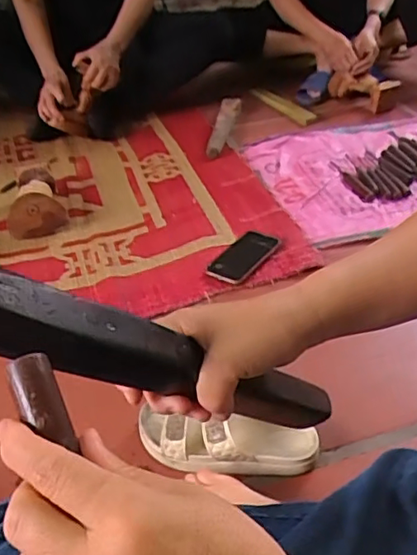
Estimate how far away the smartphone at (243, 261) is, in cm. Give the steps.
Edges: (219, 280), (268, 235)
Actual span across the view ~ 11.9 cm
Span in the image = sqrt((268 - 219)**2 + (280 - 235)**2) = 67 px
Focal length ~ 570 px
Distance from the camera = focal length * actual span / span in the image = 570 * 11.9 / 67 = 101.2 cm
